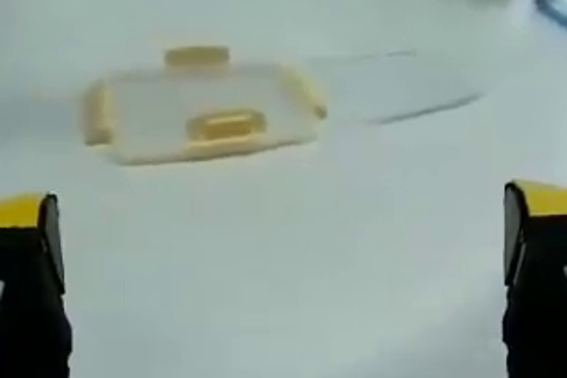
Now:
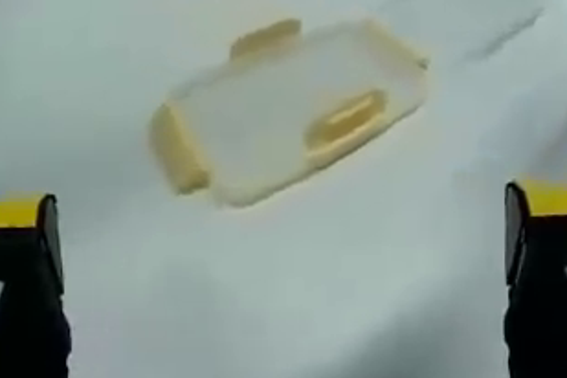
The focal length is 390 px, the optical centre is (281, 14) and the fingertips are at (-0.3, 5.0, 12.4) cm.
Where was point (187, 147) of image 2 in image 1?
[104, 113]
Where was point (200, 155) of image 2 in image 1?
[110, 121]
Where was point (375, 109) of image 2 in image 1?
[253, 126]
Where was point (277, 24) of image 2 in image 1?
[209, 47]
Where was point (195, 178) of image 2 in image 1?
[98, 135]
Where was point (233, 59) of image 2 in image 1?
[168, 66]
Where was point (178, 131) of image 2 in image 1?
[103, 100]
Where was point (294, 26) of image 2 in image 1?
[223, 53]
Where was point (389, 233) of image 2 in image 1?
[228, 222]
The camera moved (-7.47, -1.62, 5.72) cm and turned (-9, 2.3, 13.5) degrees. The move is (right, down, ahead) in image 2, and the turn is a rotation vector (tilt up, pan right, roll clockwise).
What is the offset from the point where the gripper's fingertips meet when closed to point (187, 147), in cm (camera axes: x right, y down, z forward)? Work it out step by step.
Match in image 1: (104, 113)
Lens distortion: too large to triangulate
Depth by eye ~ 22.0 cm
Right of the camera ~ -5.7 cm
Down from the camera ~ 8.0 cm
Offset = (right, down, depth) - fingertips = (-5.7, 8.0, 22.0) - (-0.3, 5.0, 12.4) = (-5.4, 3.0, 9.6) cm
Would closing now pinch that exact spot? no
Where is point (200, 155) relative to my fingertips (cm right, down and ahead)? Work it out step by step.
Match in image 1: (110, 121)
Lens distortion: too large to triangulate
Depth by eye ~ 22.6 cm
Right of the camera ~ -5.0 cm
Down from the camera ~ 8.7 cm
Offset = (right, down, depth) - fingertips = (-5.0, 8.7, 22.6) - (-0.3, 5.0, 12.4) = (-4.7, 3.7, 10.2) cm
Would closing now pinch that exact spot? no
